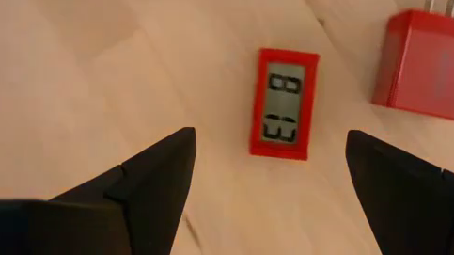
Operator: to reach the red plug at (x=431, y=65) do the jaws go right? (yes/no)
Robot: yes
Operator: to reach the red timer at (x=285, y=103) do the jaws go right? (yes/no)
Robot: yes
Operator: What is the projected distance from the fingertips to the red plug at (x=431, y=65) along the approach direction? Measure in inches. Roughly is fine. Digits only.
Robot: 2
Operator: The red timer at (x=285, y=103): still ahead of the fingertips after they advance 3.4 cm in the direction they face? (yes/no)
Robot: yes
